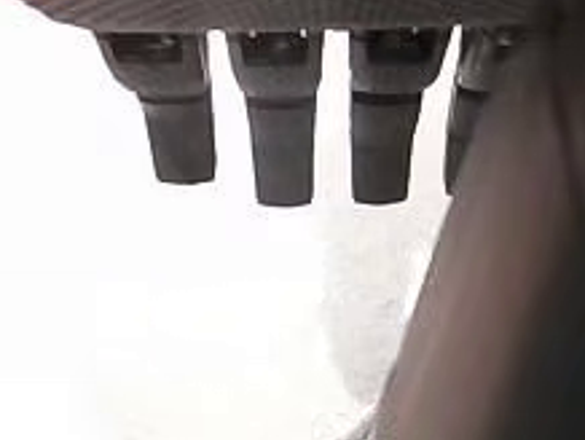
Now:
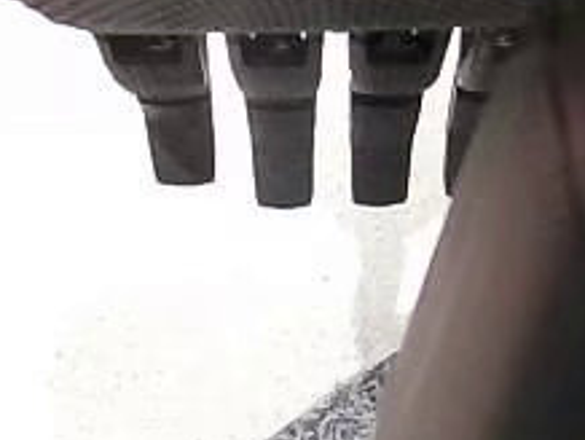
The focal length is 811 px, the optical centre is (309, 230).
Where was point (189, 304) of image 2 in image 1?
[178, 390]
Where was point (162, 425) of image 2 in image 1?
out of view
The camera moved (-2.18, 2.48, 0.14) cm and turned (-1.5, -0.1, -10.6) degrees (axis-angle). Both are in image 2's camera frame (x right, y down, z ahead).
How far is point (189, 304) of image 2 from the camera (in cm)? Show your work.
Match in image 1: (178, 390)
Lens distortion: small
Corrected for the turn = (178, 390) rotated by (1.5, 0.1, 10.6) degrees = (155, 342)
Disparity in y = 342 - 304 = 38 px
Pixels from centre = 342 - 230 = 112 px
Depth = (focal length × move down - pixels from centre × move ahead) / disparity = (811 × 2.48 - 112 × 0.14) / 38 = (2011.28 - 15.68) / 38 = 1995.6 / 38 = 52.5 cm
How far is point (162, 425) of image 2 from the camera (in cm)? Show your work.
Match in image 1: out of view, so can't triangulate
Depth by eye ≈ 51.0 cm
